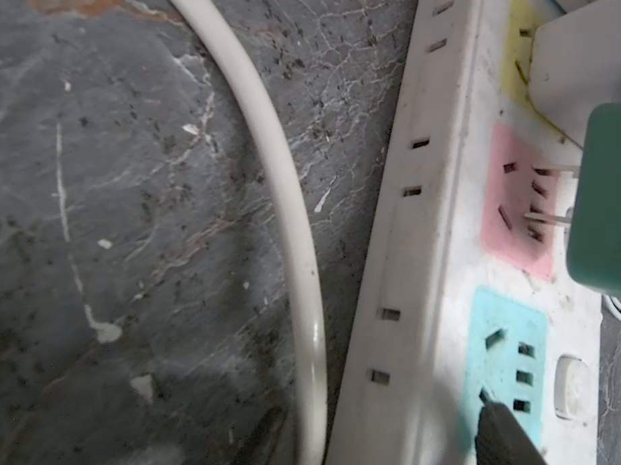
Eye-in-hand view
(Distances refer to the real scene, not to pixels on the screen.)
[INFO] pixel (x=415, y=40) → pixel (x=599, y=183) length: 6.8 cm
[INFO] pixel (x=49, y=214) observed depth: 9.0 cm
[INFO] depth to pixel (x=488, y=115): 11.0 cm
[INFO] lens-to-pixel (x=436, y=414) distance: 9.4 cm
